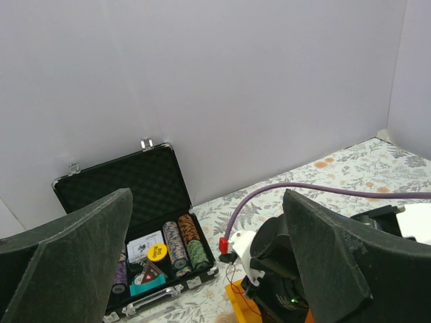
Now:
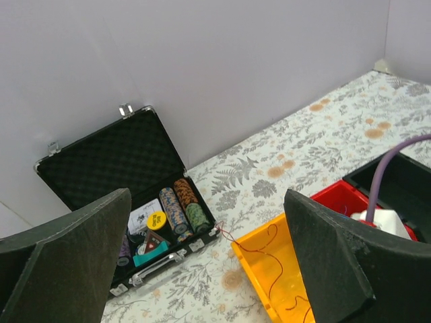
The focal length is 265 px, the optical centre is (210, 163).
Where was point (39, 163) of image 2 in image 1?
[57, 181]
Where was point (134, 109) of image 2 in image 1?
[154, 144]
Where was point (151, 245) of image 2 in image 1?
[148, 277]
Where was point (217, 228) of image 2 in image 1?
[216, 268]
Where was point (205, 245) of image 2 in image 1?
[202, 283]
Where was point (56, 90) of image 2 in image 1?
[88, 117]
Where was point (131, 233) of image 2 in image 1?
[130, 261]
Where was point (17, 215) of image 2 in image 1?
[23, 227]
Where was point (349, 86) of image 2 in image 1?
[353, 149]
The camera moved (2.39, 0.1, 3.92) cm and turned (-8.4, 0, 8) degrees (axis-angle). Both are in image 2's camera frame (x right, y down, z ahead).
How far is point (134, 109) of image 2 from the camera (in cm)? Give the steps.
Same point in image 1: (154, 144)
Lens distortion: small
With the camera's turn undone = (154, 144) rotated by (8.4, 0, -8) degrees = (148, 113)
Parallax in x = 148 − 134 = 14 px
Pixels from centre = 148 − 210 = -62 px
Depth = (focal length × move right − pixels from centre × move ahead) / parallax = (265 × 2.39 − (-62) × 3.92) / 14 = (633.35 − (-243.04)) / 14 = 876.39 / 14 = 62.6 cm
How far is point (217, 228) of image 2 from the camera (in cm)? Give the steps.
Same point in image 1: (216, 268)
Lens distortion: small
With the camera's turn undone = (216, 268) rotated by (8.4, 0, -8) degrees = (227, 224)
Parallax in x = 227 − 217 = 10 px
Pixels from centre = 227 − 210 = 17 px
Depth = (focal length × move right − pixels from centre × move ahead) / parallax = (265 × 2.39 − 17 × 3.92) / 10 = (633.35 − 66.64) / 10 = 566.71 / 10 = 56.7 cm
